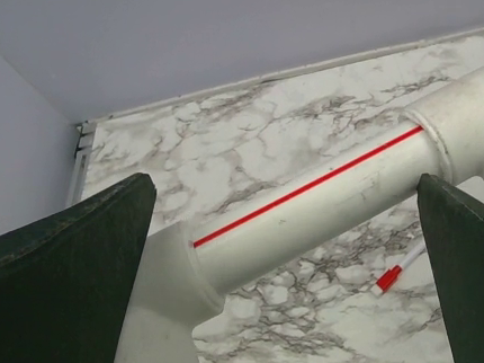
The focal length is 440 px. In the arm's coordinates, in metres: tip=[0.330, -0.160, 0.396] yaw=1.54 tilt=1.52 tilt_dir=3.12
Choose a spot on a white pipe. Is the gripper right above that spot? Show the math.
White pipe: pixel (374, 176)
Spot straight below the gripper: (286, 184)
Error right in the picture ≈ 0.029 m
Error up in the picture ≈ -0.001 m
Picture right, in the arm's axes = (cos(yaw), sin(yaw)) = (cos(1.54), sin(1.54)) = (0.031, 1.000)
Picture up, in the arm's axes = (-sin(yaw), cos(yaw)) = (-1.000, 0.031)
Move = error right × picture right + error up × picture up = 0.029 × (0.031, 1.000) + (-0.001) × (-1.000, 0.031) = (0.002, 0.029) m
New position = tip + move = (0.330, -0.160) + (0.002, 0.029) = (0.332, -0.131) m
Length of the move = √(0.002² + 0.029²) = 0.029 m
Lined up (within 0.02 m)? 0.029 ≥ 0.02, so no
